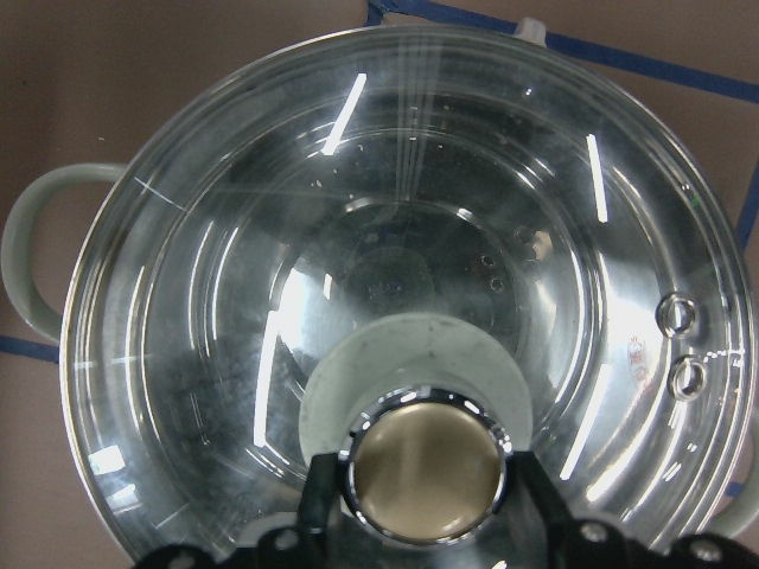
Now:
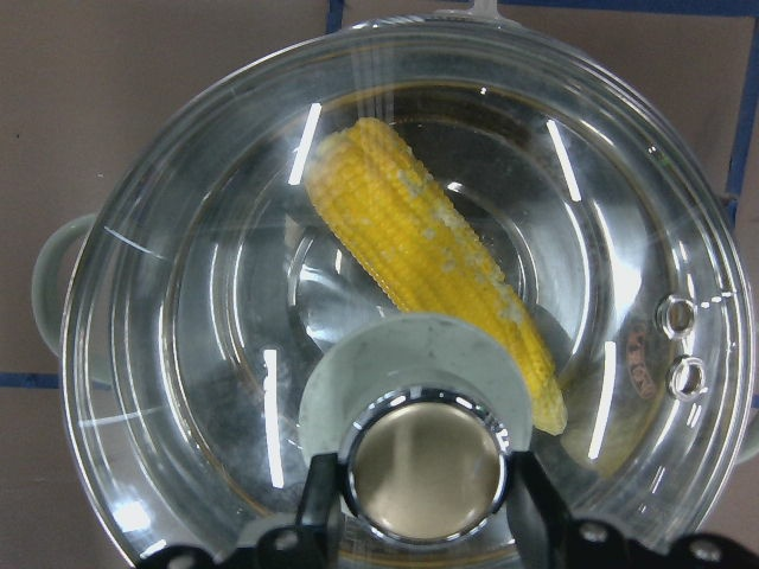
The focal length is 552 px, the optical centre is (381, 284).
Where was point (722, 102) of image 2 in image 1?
[733, 180]
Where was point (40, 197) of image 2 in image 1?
[35, 149]
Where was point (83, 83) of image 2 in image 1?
[104, 43]
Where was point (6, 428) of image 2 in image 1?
out of view
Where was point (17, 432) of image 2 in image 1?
out of view
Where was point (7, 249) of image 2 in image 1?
out of view
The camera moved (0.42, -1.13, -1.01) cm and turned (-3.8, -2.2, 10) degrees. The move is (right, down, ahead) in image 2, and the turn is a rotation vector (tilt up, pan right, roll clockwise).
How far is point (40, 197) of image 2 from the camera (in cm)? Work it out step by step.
Same point in image 1: (35, 149)
Lens distortion: small
Without the rotation = (35, 149) rotated by (3.8, 2.2, -10) degrees = (38, 174)
Shift in y = 174 - 197 = -23 px
Pixels from centre = 174 - 284 = -110 px
Depth = (focal length * move down - pixels from centre * move ahead) / shift = (552 * (-1.13) - (-110) * (-1.01)) / (-23) = (-623.76 - 111.1) / (-23) = -734.86 / (-23) = 32.0 cm
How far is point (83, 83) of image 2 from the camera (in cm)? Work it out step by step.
Same point in image 1: (104, 43)
Lens distortion: small
Without the rotation = (104, 43) rotated by (3.8, 2.2, -10) degrees = (82, 55)
Shift in y = 55 - 83 = -28 px
Pixels from centre = 55 - 284 = -229 px
Depth = (focal length * move down - pixels from centre * move ahead) / shift = (552 * (-1.13) - (-229) * (-1.01)) / (-28) = (-623.76 - 231.29) / (-28) = -855.05 / (-28) = 30.5 cm
